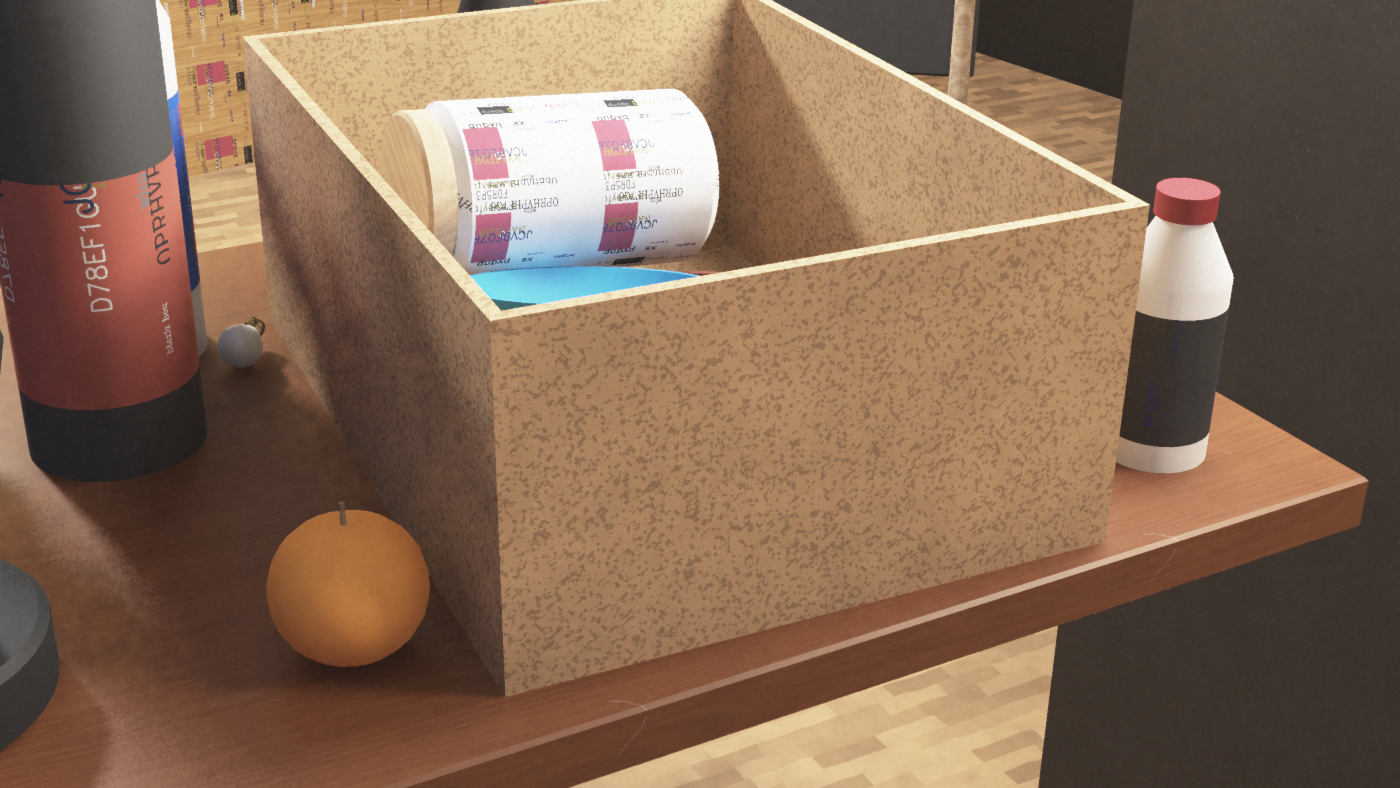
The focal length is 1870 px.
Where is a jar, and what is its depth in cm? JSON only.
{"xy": [557, 178], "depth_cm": 89.8}
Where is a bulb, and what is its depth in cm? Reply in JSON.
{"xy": [242, 343], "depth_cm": 101.8}
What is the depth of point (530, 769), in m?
0.744
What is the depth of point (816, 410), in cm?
77.3
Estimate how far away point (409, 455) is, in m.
0.840
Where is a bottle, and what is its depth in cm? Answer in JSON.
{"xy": [1176, 332], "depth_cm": 90.6}
